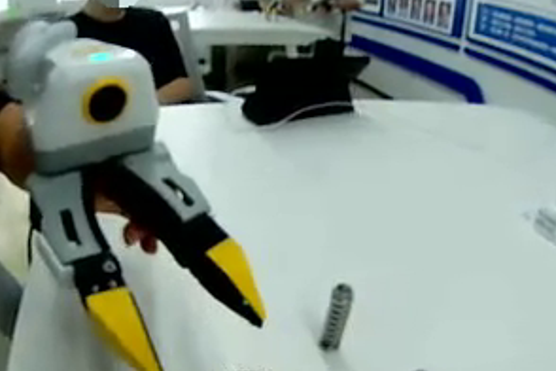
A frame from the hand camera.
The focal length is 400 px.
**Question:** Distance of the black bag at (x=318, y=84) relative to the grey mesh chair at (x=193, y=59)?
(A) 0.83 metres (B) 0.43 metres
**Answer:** A

